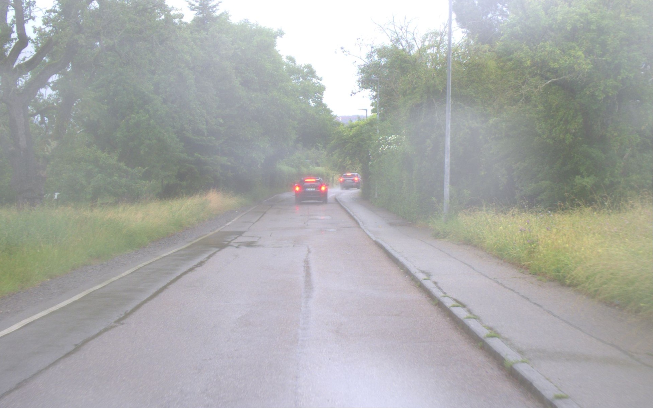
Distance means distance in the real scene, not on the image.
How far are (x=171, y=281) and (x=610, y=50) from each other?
472 inches

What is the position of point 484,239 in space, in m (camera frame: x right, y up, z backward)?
(3.31, -0.81, -24.08)

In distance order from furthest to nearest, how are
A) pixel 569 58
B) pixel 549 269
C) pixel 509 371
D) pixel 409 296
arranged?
pixel 569 58 > pixel 549 269 > pixel 409 296 > pixel 509 371

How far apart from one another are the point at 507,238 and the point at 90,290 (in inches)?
307

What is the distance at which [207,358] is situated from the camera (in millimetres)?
10442

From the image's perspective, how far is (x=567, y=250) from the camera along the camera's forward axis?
16505 mm

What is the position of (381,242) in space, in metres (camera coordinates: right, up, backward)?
(1.37, -1.02, -28.13)

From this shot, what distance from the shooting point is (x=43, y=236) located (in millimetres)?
21684

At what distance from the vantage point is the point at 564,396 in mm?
7831

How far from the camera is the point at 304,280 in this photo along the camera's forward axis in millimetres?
18136

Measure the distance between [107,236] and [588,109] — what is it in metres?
11.2

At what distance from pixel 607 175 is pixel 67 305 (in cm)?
1596

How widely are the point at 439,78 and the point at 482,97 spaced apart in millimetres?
1476

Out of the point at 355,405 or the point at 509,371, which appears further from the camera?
the point at 509,371

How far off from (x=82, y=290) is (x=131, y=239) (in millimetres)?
10365

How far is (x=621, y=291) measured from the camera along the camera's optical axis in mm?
10986

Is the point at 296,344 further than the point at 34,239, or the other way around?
the point at 34,239

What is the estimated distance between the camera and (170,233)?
3361 centimetres

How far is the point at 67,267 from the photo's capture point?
64.3ft

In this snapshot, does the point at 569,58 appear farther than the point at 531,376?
Yes

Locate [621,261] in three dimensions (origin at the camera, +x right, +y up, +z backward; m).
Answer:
(3.16, -0.65, -12.40)

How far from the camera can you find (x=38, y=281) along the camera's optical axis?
58.0 ft

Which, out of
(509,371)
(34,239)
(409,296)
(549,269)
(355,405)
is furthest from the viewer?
(34,239)
